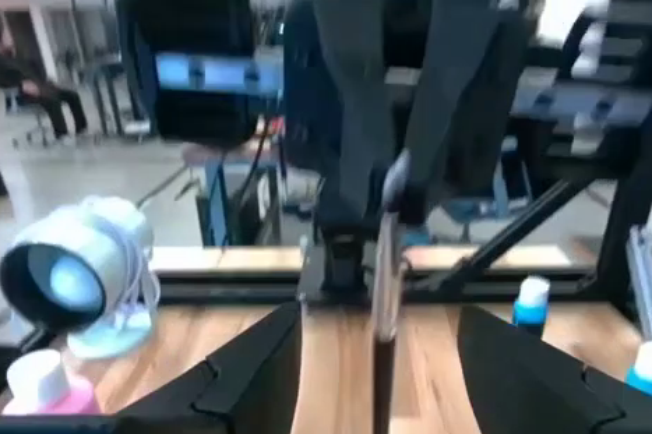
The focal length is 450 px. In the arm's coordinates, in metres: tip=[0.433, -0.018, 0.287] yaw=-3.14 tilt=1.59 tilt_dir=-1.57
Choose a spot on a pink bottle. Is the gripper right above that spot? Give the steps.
Pink bottle: pixel (52, 392)
Going straight down, the gripper lands at: (383, 333)
Offset right in the image ≈ -0.180 m
Offset up in the image ≈ 0.121 m (measured parallel to the ground, though from here the point appears below the landing spot)
Image right, in the arm's axes = (cos(yaw), sin(yaw)) = (cos(-3.14), sin(-3.14)) = (-1.000, -0.002)
Image up, in the arm's axes = (-sin(yaw), cos(yaw)) = (0.002, -1.000)
Move = offset right × image right + offset up × image up = -0.180 × (-1.000, -0.002) + 0.121 × (0.002, -1.000) = (0.180, -0.121) m
New position = tip + move = (0.433, -0.018) + (0.180, -0.121) = (0.613, -0.139) m
Length of the move = √(0.180² + (-0.121)²) = 0.217 m
Lined up (within 0.02 m)? 0.217 ≥ 0.02, so no
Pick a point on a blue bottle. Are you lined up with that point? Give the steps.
Blue bottle: pixel (529, 307)
Going straight down, the gripper lands at: (383, 333)
Offset right in the image ≈ 0.183 m
Offset up in the image ≈ 0.332 m
Image right, in the arm's axes = (cos(yaw), sin(yaw)) = (cos(-3.14), sin(-3.14)) = (-1.000, -0.002)
Image up, in the arm's axes = (-sin(yaw), cos(yaw)) = (0.002, -1.000)
Move = offset right × image right + offset up × image up = 0.183 × (-1.000, -0.002) + 0.332 × (0.002, -1.000) = (-0.182, -0.332) m
New position = tip + move = (0.433, -0.018) + (-0.182, -0.332) = (0.251, -0.350) m
Length of the move = √((-0.182)² + (-0.332)²) = 0.379 m
Lined up (within 0.02 m)? 0.379 ≥ 0.02, so no
